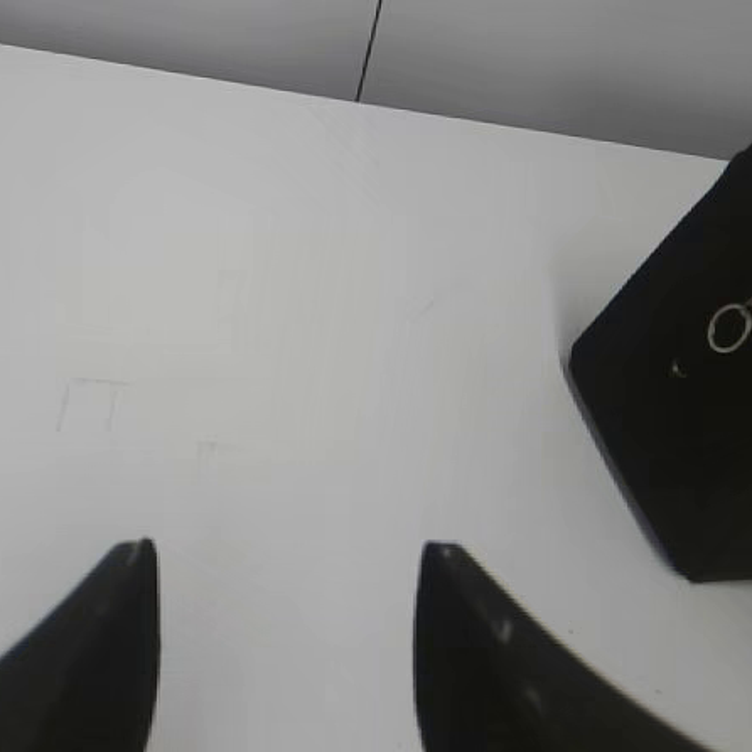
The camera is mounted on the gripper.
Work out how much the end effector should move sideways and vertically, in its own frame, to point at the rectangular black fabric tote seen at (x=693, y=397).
18.3 cm to the right, 6.5 cm down

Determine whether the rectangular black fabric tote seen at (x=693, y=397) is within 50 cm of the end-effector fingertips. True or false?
true

